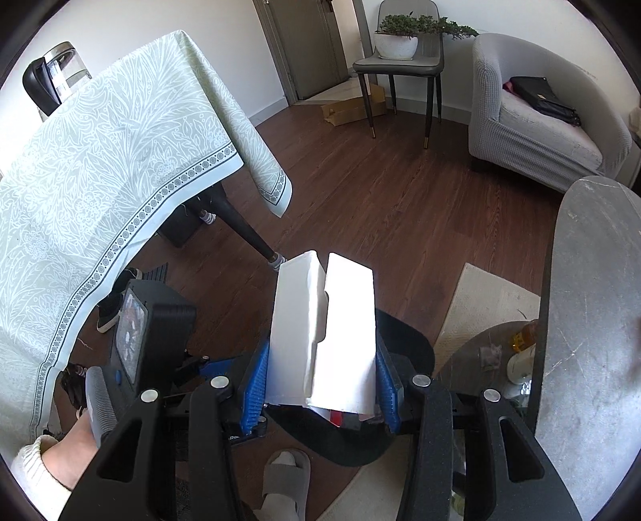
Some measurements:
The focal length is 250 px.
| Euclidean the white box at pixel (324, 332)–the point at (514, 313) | 0.713 m. |
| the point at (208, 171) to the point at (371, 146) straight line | 1.006 m. |
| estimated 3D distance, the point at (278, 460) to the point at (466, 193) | 1.084 m. |
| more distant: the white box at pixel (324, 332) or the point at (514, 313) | The point at (514, 313). |
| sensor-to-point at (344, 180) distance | 0.997 m. |
